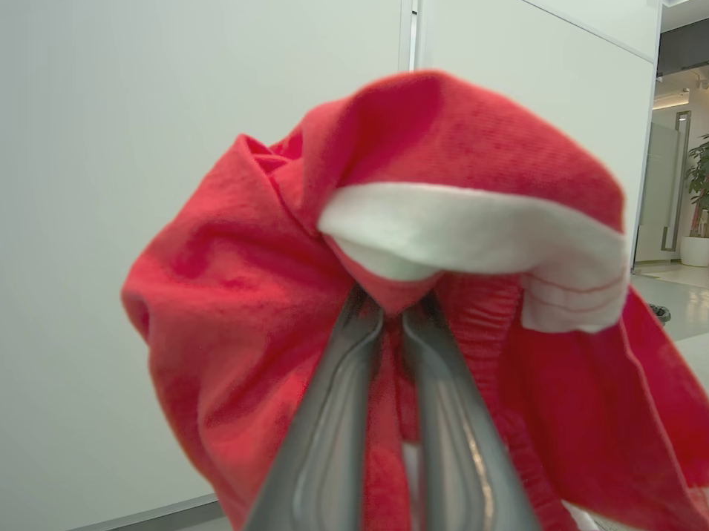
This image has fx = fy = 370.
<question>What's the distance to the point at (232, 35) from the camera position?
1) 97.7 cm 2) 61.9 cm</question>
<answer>2)</answer>
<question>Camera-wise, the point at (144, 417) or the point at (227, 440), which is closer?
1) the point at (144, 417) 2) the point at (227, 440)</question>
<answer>2)</answer>
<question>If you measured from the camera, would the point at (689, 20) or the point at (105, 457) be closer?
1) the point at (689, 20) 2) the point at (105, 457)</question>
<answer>2)</answer>
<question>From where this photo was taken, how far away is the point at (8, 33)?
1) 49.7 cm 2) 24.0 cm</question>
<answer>1)</answer>
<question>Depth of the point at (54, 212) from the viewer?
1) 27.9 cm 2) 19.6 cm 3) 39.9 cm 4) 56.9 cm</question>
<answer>4)</answer>
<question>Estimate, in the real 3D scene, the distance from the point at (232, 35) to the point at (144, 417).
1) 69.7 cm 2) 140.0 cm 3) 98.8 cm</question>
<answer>1)</answer>
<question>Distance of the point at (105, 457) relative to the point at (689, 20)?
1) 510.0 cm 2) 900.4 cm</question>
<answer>1)</answer>
